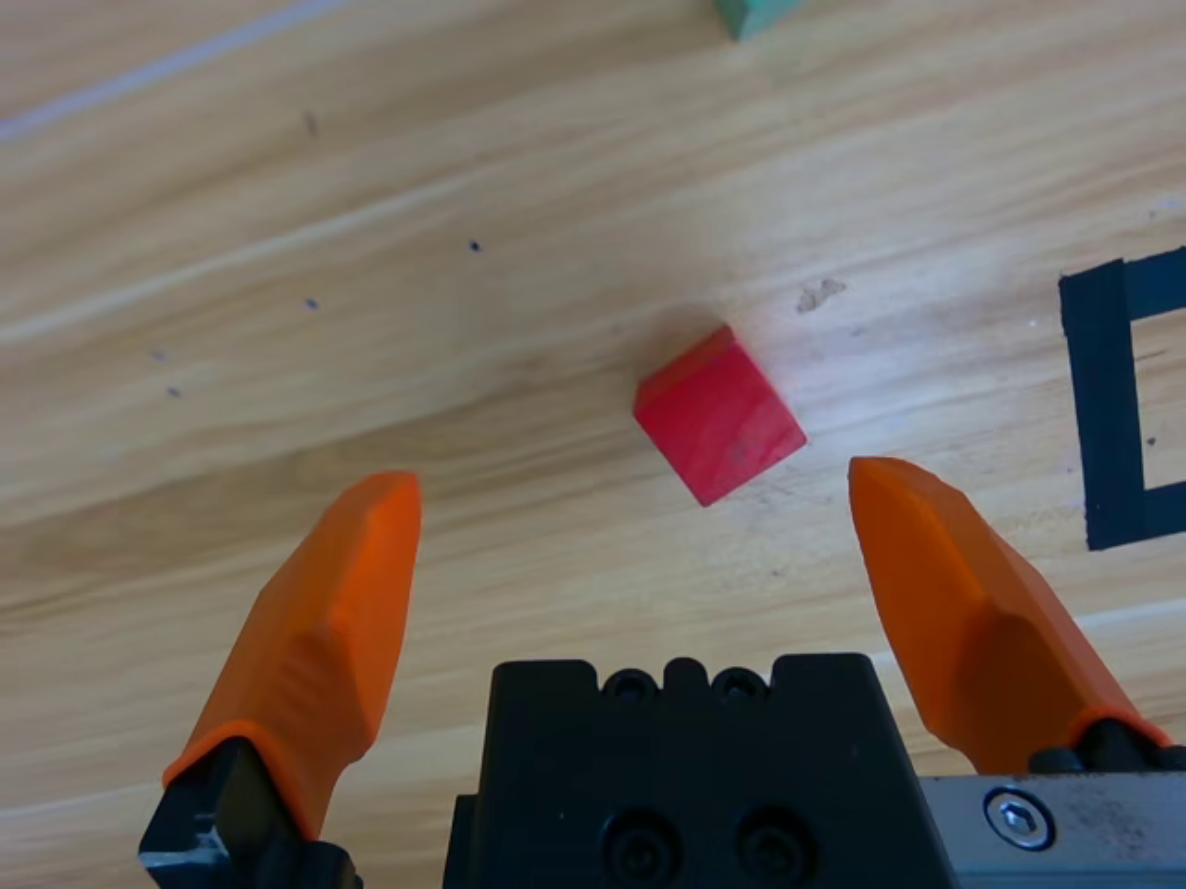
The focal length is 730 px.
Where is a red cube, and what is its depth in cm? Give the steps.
Location: (719, 417)
Opposite edges: (663, 455), (768, 382)
Size in the image = sqrt((768 - 663)^2 + (455 - 382)^2) = 128 px
Real size: about 4.0 cm
Distance = focal length * real size / size in the image = 730 * 4.0 / 128 = 22.8 cm
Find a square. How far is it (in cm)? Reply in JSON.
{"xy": [1112, 408], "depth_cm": 25.2}
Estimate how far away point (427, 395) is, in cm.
27.9
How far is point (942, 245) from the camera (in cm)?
24.3
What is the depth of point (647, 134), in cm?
24.3
